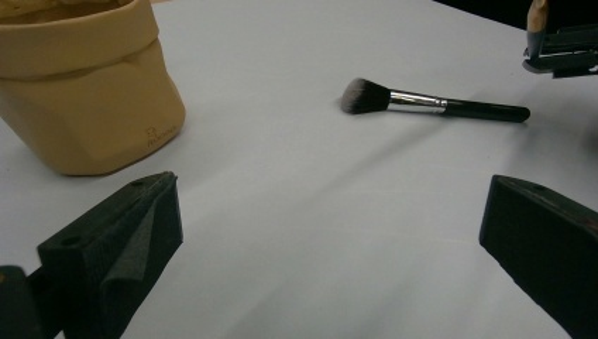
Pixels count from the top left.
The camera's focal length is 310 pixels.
Input: Estimate the camera's range to the spot at pixel (552, 322).
[A] 0.133 m [B] 0.066 m
Output: [A]
Input: does the spot at pixel (350, 281) sit further than 0.21 m away from the lens
[A] No [B] Yes
Output: [A]
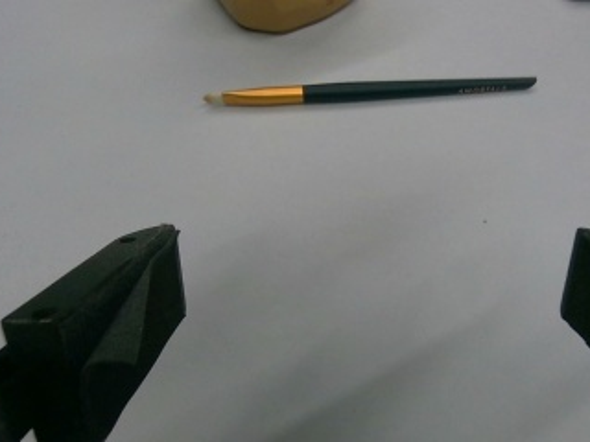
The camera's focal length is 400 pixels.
Input: Estimate the camera's range to the spot at pixel (369, 172).
[A] 0.295 m [B] 0.968 m [C] 0.534 m [D] 0.163 m
Output: [D]
Input: does the spot at pixel (574, 337) sit further than 0.2 m away from the lens
[A] No [B] Yes
Output: [A]
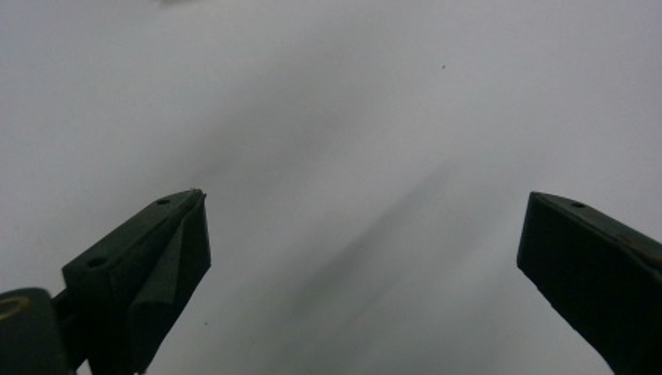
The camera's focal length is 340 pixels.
Input: Estimate the camera's range to the spot at pixel (27, 55).
[A] 0.146 m [B] 0.099 m
Output: [A]
Input: does the spot at pixel (372, 99) sit further than 0.061 m away from the lens
[A] Yes [B] No
Output: [A]
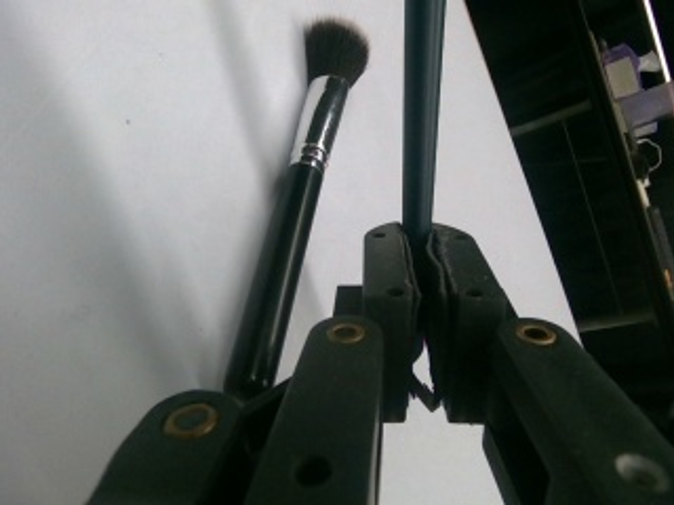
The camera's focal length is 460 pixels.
Input: Estimate the camera's range to the spot at pixel (285, 430).
[A] 0.052 m [B] 0.083 m
Output: [A]
Input: does the spot at pixel (7, 466) sit further than 0.2 m away from the lens
[A] Yes [B] No
Output: [B]
